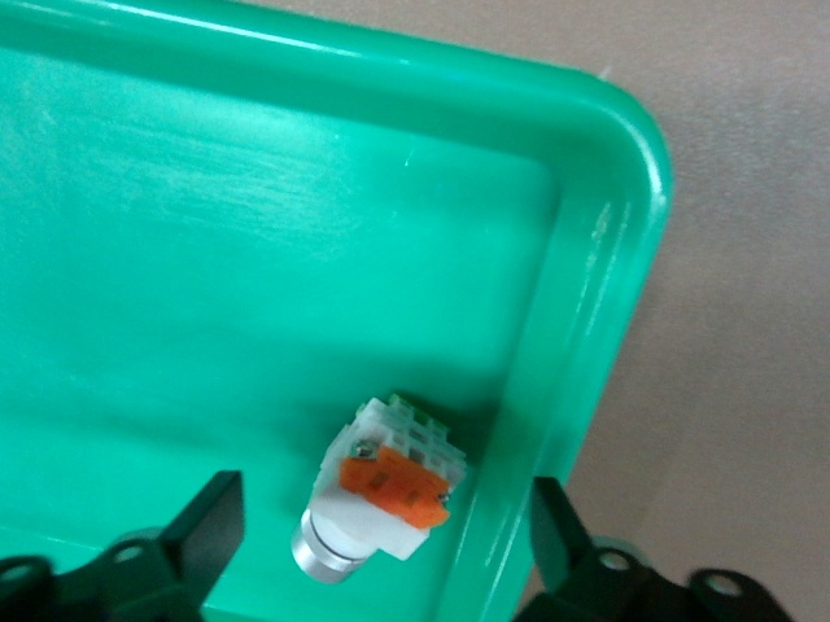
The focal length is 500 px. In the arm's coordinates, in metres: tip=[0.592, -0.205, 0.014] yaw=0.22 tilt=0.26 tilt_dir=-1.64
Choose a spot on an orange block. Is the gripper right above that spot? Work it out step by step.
Orange block: at (384, 486)
Spot straight below the gripper: (387, 506)
Error right in the image ≈ 0.002 m
Error up in the image ≈ 0.016 m
Image right, in the arm's axes = (cos(yaw), sin(yaw)) = (cos(0.22), sin(0.22)) = (0.976, 0.218)
Image up, in the arm's axes = (-sin(yaw), cos(yaw)) = (-0.218, 0.976)
Move = error right × image right + error up × image up = 0.002 × (0.976, 0.218) + 0.016 × (-0.218, 0.976) = (-0.002, 0.016) m
Goal = tip + move = (0.592, -0.205) + (-0.002, 0.016) = (0.590, -0.189) m
Distance to move = √((-0.002)² + 0.016²) = 0.016 m
Lined up (within 0.02 m)? 0.016 < 0.02, so yes
